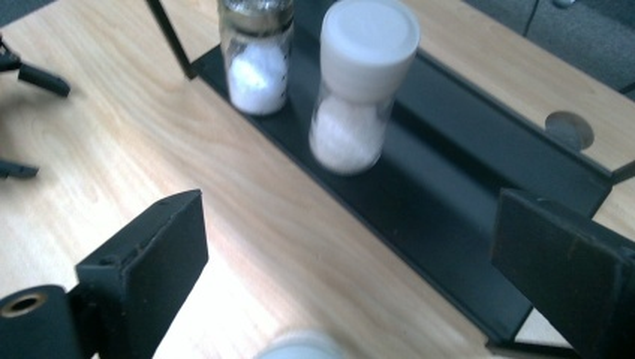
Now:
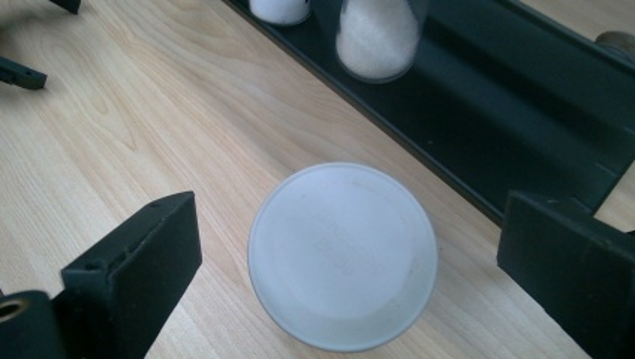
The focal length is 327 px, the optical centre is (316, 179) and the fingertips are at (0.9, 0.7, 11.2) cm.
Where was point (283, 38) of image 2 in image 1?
[261, 127]
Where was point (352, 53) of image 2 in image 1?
[324, 151]
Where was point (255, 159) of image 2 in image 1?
[236, 247]
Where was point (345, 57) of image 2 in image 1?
[318, 153]
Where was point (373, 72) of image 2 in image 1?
[344, 167]
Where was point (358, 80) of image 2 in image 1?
[331, 173]
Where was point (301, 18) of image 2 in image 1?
[278, 108]
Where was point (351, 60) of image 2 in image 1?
[323, 156]
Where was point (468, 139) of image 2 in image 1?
[429, 227]
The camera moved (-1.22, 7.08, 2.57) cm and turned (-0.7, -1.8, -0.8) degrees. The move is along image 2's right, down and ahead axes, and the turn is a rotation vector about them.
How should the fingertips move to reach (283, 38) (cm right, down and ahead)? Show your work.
Match in image 1: (261, 127)
Lens distortion: small
With the camera's turn undone = (261, 127) rotated by (0.7, 1.8, 0.8) degrees = (272, 122)
Shift in y = 122 - 38 = 84 px
Pixels from centre = 122 - 179 = -57 px
Depth = (focal length · move down - pixels from centre · move ahead) / shift = (327 · 7.08 - (-57) · 2.57) / 84 = (2315.16 - (-146.49)) / 84 = 2461.65 / 84 = 29.3 cm
Right of the camera = (x - centre x) · depth / focal length = (283 - 316) · 29.3 / 327 = -3.0 cm
Down from the camera = (y - centre y) · depth / focal length = (38 - 179) · 29.3 / 327 = -12.6 cm
Offset = (right, down, depth) - fingertips = (-3.0, -12.6, 29.3) - (0.9, 0.7, 11.2) = (-3.9, -13.3, 18.1) cm
Would the fingertips close on that exact spot? no
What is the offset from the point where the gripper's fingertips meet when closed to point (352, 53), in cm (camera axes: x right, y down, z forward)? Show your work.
Match in image 1: (324, 151)
Lens distortion: small
With the camera's turn undone = (324, 151) rotated by (0.7, 1.8, 0.8) degrees = (335, 147)
Shift in y = 147 - 53 = 94 px
Pixels from centre = 147 - 179 = -32 px
Depth = (focal length · move down - pixels from centre · move ahead) / shift = (327 · 7.08 - (-32) · 2.57) / 94 = (2315.16 - (-82.24)) / 94 = 2397.4 / 94 = 25.5 cm
Right of the camera = (x - centre x) · depth / focal length = (352 - 316) · 25.5 / 327 = 2.8 cm
Down from the camera = (y - centre y) · depth / focal length = (53 - 179) · 25.5 / 327 = -9.8 cm
Offset = (right, down, depth) - fingertips = (2.8, -9.8, 25.5) - (0.9, 0.7, 11.2) = (1.9, -10.5, 14.3) cm
Would the fingertips close on that exact spot? no
